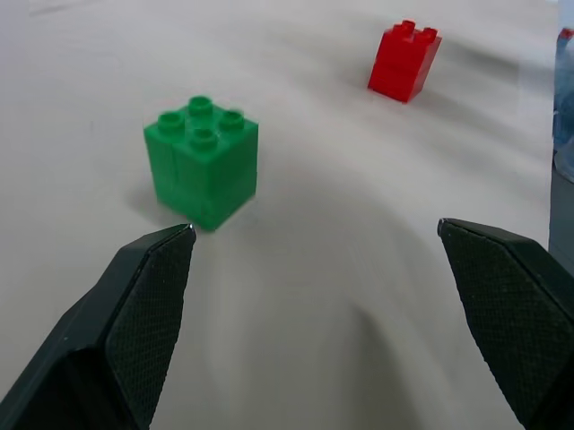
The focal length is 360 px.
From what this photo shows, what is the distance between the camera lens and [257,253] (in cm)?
13.8

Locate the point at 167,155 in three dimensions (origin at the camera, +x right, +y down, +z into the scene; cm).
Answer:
(-4.4, -2.2, 12.8)

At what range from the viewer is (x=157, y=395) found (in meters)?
0.070

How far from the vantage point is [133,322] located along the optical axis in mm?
62

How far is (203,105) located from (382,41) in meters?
0.145

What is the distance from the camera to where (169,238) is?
0.086 metres

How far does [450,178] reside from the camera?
0.615 ft

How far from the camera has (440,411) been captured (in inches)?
4.02

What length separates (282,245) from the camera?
142 mm

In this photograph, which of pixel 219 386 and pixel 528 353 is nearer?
pixel 528 353

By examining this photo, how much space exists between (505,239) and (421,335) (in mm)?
57

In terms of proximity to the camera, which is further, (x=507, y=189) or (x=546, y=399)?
(x=507, y=189)

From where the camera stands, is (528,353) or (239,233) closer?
(528,353)

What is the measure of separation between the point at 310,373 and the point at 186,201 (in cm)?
7.8

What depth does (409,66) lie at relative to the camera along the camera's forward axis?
8.88 inches

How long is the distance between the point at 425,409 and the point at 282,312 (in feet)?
0.170

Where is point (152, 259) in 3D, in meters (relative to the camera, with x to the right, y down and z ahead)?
(-0.028, 0.009, 0.073)

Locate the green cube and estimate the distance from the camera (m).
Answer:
[200,161], 0.121 m
